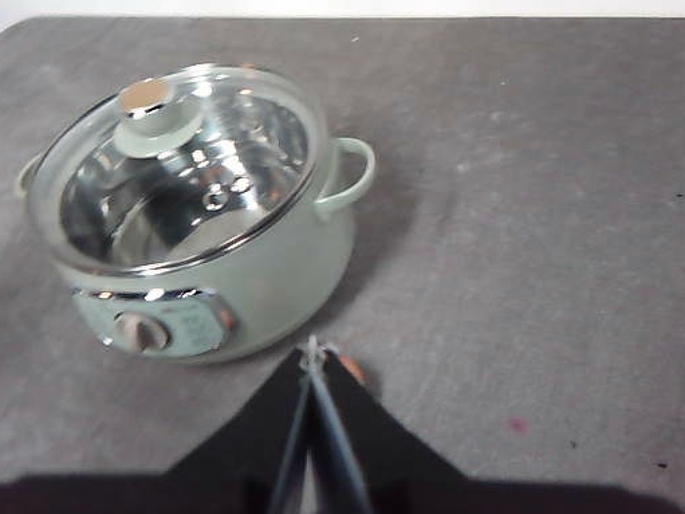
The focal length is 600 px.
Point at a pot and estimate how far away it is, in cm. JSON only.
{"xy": [189, 208], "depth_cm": 56.0}
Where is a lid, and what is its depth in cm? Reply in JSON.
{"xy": [180, 165], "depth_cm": 54.1}
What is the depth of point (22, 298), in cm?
59.1
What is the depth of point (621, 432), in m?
0.400
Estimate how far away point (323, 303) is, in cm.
48.9
